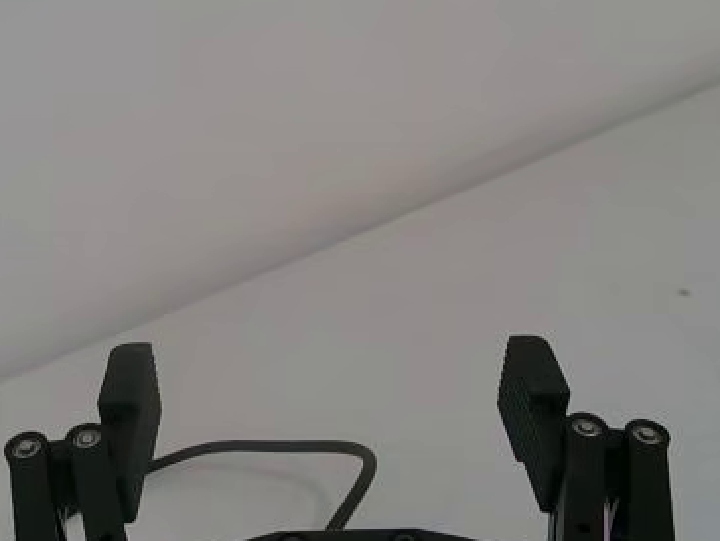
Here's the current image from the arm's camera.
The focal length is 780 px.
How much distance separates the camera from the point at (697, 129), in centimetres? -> 60.0 cm.
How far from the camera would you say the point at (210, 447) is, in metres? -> 0.404 m.
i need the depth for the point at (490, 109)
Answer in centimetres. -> 55.4 cm.
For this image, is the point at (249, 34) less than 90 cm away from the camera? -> Yes.
